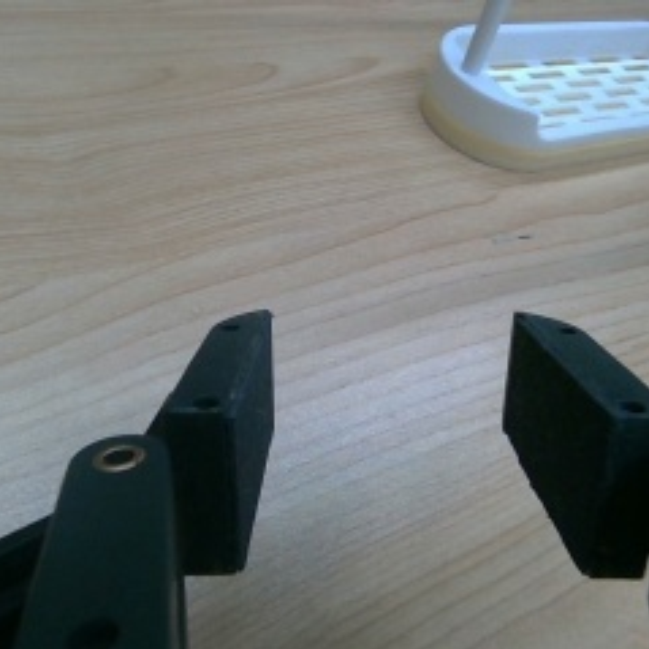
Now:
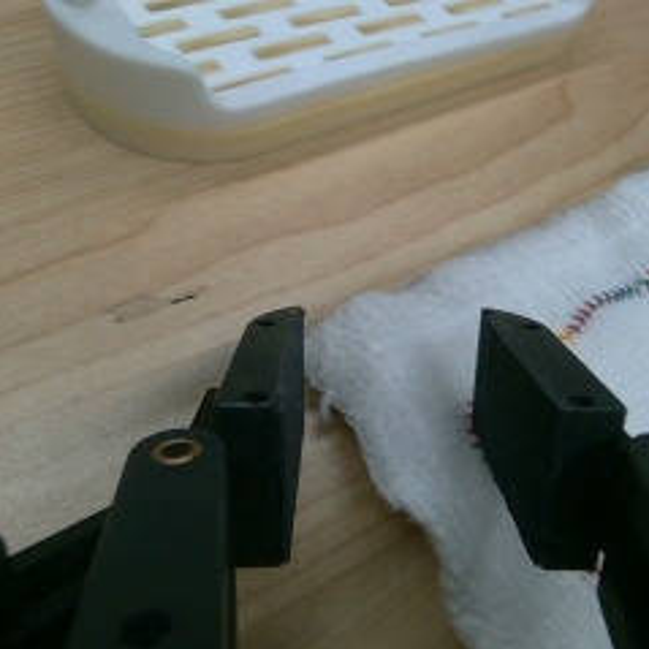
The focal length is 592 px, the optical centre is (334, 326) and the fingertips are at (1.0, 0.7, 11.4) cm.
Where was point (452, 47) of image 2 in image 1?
out of view
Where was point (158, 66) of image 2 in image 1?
[515, 107]
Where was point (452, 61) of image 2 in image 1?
out of view
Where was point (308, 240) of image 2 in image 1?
[582, 219]
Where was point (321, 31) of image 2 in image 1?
[575, 105]
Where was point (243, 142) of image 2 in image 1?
[542, 161]
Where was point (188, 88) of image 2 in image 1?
[530, 123]
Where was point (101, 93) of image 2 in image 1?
[470, 121]
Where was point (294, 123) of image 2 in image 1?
[566, 155]
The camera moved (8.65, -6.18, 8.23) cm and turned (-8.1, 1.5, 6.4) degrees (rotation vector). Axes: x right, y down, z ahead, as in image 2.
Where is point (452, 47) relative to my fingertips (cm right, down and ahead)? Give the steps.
Match in image 1: out of view, so can't triangulate
Estimated depth ≈ 15.9 cm
Right of the camera = (x - centre x) · depth / focal length = (452 - 334) · 15.9 / 592 = 3.2 cm
Down from the camera = (y - centre y) · depth / focal length = (47 - 326) · 15.9 / 592 = -7.5 cm
Offset = (right, down, depth) - fingertips = (3.2, -7.5, 15.9) - (1.0, 0.7, 11.4) = (2.2, -8.2, 4.5) cm
Between the fingers? no
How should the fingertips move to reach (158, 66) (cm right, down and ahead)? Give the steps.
Match in image 1: (515, 107)
Lens distortion: small
With the camera's turn undone = (515, 107) rotated by (8.1, -1.5, -6.4) degrees = (478, -12)
Disparity in x = 478 - 158 = 320 px
Pixels from centre = 478 - 334 = 144 px
Depth = (focal length · move right - pixels from centre · move ahead) / disparity = (592 · 8.65 - 144 · 8.23) / 320 = (5120.8 - 1185.12) / 320 = 3935.68 / 320 = 12.3 cm
Right of the camera = (x - centre x) · depth / focal length = (158 - 334) · 12.3 / 592 = -3.7 cm
Down from the camera = (y - centre y) · depth / focal length = (66 - 326) · 12.3 / 592 = -5.4 cm
Offset = (right, down, depth) - fingertips = (-3.7, -5.4, 12.3) - (1.0, 0.7, 11.4) = (-4.7, -6.1, 0.9) cm
Between the fingers? no
